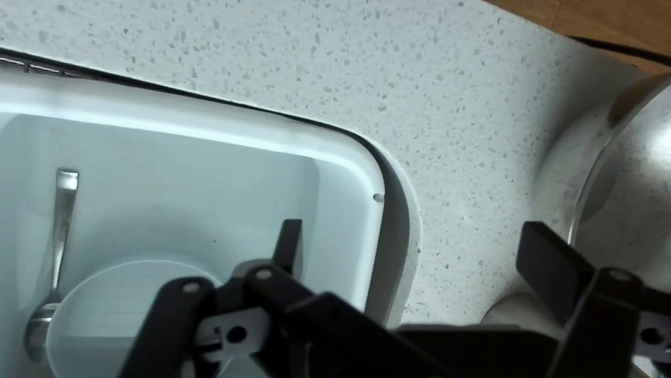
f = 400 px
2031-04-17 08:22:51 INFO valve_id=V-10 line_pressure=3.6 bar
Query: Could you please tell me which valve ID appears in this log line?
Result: The valve ID in the log line is V-10.
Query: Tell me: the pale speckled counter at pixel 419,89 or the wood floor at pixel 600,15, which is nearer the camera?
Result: The pale speckled counter.
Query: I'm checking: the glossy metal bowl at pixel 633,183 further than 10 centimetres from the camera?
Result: Yes.
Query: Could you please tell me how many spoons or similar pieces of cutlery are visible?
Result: Just one.
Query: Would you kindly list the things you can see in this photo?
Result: There is a white tub holding a metal utensil and a round pale item, a speckled counter, a shiny metal container, a bit of wooden surface and black gripper parts.
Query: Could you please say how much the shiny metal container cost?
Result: Sorry, I can't tell its price.
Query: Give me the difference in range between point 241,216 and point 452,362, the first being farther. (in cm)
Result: Approximately 35.3 centimetres.
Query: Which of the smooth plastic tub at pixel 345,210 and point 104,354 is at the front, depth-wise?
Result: The smooth plastic tub at pixel 345,210.
